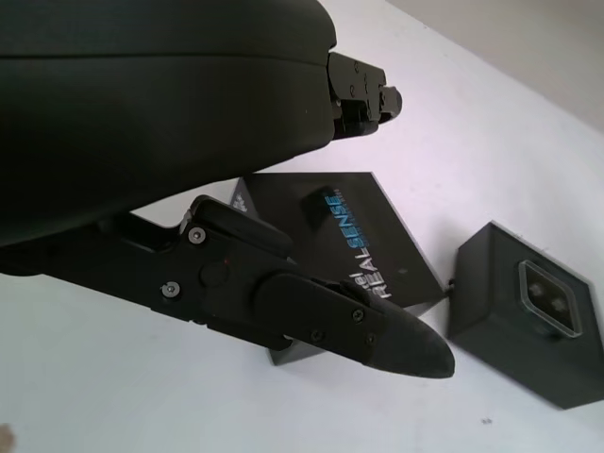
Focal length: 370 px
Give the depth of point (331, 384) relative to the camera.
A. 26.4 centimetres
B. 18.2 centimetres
B.
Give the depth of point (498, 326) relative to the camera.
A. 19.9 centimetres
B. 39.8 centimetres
A.
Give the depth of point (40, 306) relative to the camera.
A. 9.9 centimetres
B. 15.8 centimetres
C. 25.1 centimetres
B.
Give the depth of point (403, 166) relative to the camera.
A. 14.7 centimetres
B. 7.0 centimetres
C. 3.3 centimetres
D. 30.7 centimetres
D.
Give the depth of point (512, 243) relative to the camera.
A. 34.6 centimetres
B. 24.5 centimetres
B.
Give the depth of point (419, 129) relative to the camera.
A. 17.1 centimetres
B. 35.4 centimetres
B.
